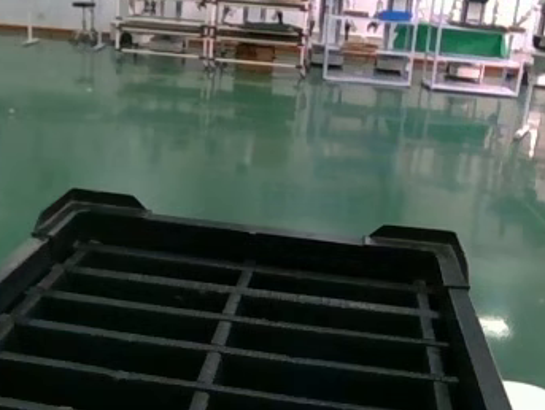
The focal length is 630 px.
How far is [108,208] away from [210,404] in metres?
0.231

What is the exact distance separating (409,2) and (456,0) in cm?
42.7

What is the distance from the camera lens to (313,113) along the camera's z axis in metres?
4.686

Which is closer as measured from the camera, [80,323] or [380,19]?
[80,323]

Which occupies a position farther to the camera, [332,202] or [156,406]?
[332,202]

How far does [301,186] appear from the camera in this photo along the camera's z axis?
3.269 meters

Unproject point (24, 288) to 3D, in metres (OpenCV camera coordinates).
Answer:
(-0.181, 0.061, 0.455)

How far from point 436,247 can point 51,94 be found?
14.830 ft

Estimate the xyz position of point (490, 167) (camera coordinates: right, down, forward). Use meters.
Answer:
(1.335, -0.232, 3.840)

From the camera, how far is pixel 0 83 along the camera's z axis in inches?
187.56

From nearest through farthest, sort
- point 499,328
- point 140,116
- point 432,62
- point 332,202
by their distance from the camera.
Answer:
point 499,328 → point 332,202 → point 140,116 → point 432,62

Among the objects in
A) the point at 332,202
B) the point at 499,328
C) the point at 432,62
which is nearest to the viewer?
the point at 499,328

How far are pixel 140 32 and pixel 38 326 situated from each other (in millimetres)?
6143

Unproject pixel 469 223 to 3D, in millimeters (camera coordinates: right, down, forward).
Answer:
(939, 84, 3004)

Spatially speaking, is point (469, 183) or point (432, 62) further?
point (432, 62)

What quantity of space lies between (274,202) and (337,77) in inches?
126.36

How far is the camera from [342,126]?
446.3cm

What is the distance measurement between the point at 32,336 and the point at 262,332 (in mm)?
154

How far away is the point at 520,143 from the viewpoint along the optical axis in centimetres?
439.4

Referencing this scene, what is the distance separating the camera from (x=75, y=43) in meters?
6.531

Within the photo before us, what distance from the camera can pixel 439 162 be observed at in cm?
386.0

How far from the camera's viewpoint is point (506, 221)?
3.068 metres

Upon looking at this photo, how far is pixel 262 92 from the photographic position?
5.243 metres
